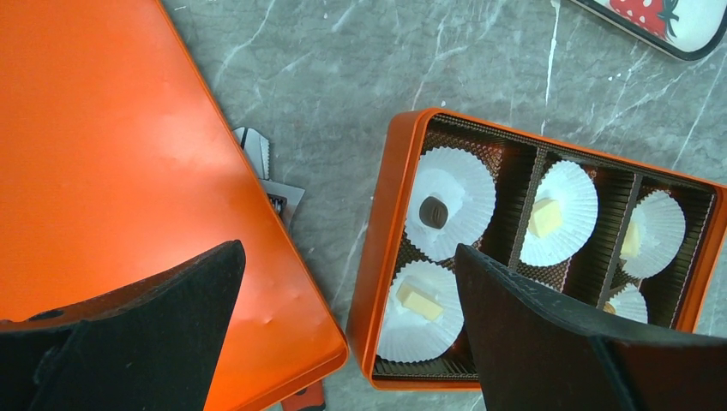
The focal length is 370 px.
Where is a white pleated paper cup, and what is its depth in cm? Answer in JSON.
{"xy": [415, 338], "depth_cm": 30.3}
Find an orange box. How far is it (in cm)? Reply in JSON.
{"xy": [516, 153], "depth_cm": 29.5}
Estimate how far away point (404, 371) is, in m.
0.28
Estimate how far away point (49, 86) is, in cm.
21.8
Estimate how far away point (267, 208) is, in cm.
26.2
